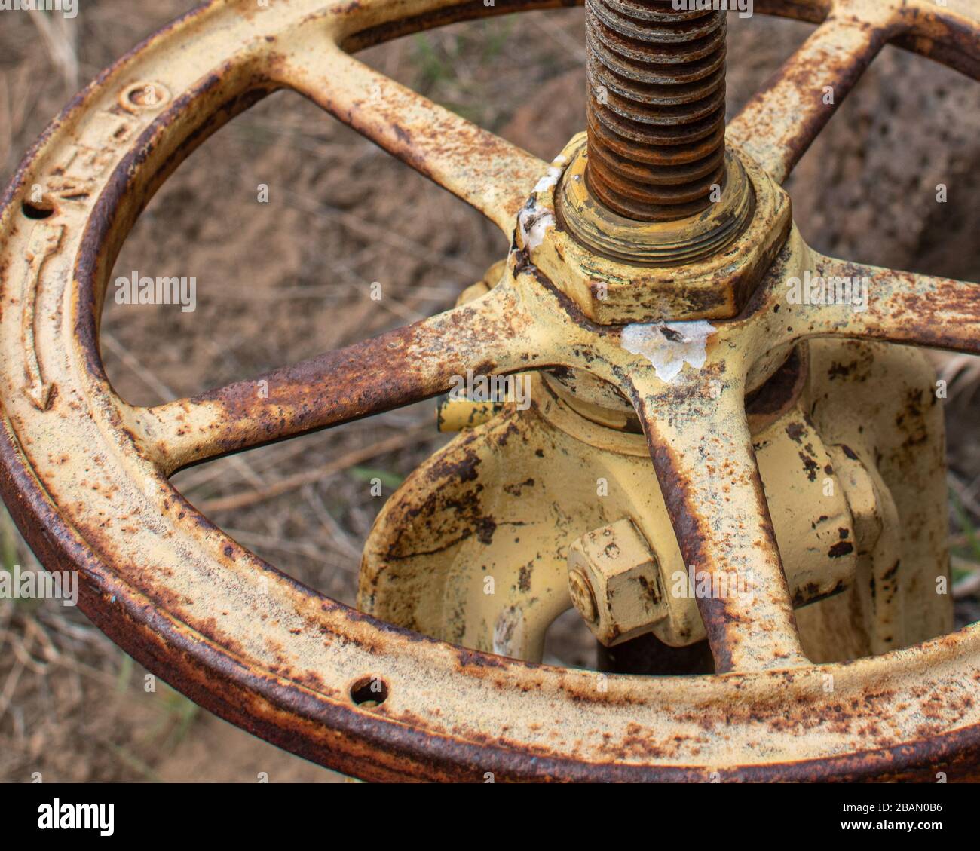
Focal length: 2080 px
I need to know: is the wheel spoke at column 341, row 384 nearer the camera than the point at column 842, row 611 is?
yes
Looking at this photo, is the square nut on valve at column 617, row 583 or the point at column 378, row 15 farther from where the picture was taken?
point at column 378, row 15
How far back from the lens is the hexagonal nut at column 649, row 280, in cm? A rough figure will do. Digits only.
58
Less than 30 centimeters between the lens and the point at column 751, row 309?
no
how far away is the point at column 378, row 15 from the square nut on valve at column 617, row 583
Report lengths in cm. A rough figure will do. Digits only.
22
